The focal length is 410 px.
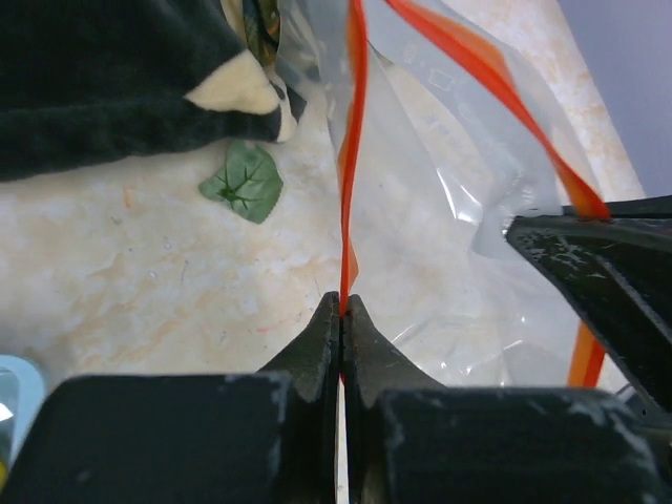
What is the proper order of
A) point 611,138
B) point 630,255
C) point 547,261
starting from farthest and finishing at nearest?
point 611,138 > point 547,261 > point 630,255

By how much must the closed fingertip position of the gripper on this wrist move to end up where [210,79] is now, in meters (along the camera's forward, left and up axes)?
(0.105, 0.083, 0.127)

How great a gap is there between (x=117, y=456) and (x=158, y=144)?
269mm

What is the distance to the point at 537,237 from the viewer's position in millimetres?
149

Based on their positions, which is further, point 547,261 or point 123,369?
point 123,369

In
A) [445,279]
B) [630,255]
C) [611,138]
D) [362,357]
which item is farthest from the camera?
[611,138]

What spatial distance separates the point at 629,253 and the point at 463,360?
0.281 m

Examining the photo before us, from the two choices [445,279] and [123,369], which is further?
[445,279]

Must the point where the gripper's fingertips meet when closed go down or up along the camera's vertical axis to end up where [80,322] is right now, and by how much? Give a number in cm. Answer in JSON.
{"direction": "down", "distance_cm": 2.8}

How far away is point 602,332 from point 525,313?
0.982 ft

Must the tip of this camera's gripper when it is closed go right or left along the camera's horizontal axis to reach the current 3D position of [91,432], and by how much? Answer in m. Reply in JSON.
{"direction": "left", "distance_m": 0.020}

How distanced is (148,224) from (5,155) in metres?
0.097

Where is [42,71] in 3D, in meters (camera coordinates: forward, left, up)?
(0.208, 0.154, 0.093)

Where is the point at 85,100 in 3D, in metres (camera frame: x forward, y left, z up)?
(0.230, 0.145, 0.086)

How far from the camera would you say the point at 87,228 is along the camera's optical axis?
287 millimetres

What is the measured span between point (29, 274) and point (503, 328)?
39.9 cm

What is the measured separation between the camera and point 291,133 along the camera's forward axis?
322 mm

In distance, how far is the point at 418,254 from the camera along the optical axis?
39.0 cm

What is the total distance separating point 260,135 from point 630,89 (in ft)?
1.804

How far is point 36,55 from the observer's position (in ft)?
0.663

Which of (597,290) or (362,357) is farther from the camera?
(597,290)

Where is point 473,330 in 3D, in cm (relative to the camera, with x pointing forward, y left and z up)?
(39.5, -12.7, -7.5)

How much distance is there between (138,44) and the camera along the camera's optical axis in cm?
22.0

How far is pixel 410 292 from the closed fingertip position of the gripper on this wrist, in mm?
237

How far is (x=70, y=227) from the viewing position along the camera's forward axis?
11.16 inches

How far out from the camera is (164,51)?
229 millimetres

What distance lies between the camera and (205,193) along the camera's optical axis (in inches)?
12.68
